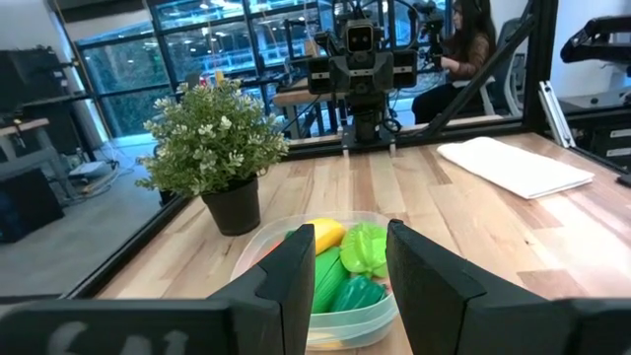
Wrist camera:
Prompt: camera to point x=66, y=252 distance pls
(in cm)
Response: Point x=66, y=252 sits about 250.0 centimetres away.

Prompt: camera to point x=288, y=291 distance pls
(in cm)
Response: Point x=288, y=291 sits about 6.3 centimetres away.

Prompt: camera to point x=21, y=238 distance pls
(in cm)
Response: Point x=21, y=238 sits about 286.0 centimetres away.

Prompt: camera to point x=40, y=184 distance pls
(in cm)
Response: Point x=40, y=184 sits about 310.8 centimetres away.

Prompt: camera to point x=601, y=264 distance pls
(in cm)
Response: Point x=601, y=264 sits about 31.5 centimetres away.

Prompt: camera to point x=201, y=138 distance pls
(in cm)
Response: Point x=201, y=138 sits about 39.7 centimetres away.

